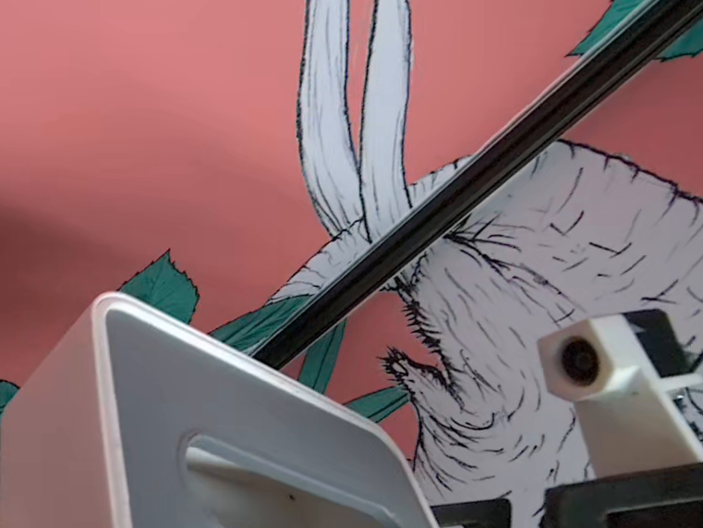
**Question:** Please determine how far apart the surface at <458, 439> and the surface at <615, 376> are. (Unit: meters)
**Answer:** 0.471 meters or so.

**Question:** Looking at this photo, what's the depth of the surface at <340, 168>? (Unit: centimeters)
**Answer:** It's 64.5 centimeters away.

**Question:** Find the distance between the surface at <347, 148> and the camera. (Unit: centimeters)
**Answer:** Maybe 62.9 centimeters.

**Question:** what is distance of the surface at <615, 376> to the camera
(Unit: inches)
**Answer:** The surface at <615, 376> sits about 11.9 inches away.

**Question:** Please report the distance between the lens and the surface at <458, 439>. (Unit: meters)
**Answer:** That's 0.752 meters.

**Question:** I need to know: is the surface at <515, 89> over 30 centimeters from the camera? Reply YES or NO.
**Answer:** YES

